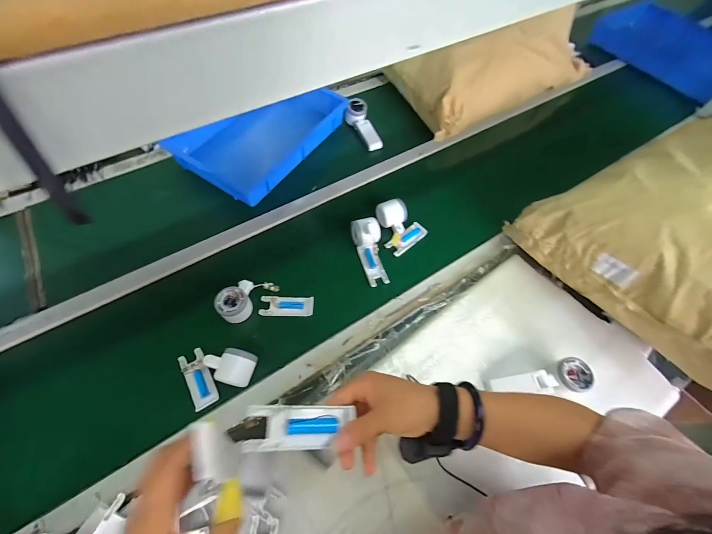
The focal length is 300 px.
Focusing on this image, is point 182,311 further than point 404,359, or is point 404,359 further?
point 182,311

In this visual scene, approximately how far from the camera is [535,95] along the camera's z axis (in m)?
0.893

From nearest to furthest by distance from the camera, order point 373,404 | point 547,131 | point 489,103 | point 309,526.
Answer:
point 373,404 → point 309,526 → point 489,103 → point 547,131

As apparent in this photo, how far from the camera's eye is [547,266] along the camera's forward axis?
648mm

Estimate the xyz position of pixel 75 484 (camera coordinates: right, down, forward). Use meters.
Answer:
(-0.471, 0.364, 0.505)

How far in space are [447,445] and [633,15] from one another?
171.8 centimetres

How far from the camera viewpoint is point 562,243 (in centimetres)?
58.2

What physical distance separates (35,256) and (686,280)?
1.203 meters

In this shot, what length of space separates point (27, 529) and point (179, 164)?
0.703 meters

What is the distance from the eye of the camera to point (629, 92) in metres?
1.064

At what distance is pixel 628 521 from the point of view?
0.634 ft

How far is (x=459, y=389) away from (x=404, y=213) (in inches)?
17.35

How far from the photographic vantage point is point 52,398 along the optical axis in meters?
0.527

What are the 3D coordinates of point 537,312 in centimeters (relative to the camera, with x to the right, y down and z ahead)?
(38.4, 9.6, 63.7)

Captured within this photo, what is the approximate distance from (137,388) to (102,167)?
1.757 feet

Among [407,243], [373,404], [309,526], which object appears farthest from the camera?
[407,243]

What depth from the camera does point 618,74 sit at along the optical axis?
3.666 ft

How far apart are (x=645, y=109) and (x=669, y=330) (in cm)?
90.9

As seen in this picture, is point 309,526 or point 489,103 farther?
point 489,103

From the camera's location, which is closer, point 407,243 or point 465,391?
point 465,391

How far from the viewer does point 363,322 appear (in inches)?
23.86

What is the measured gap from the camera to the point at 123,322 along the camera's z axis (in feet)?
2.006

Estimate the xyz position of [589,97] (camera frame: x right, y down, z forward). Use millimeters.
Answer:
(846, -613, 1092)
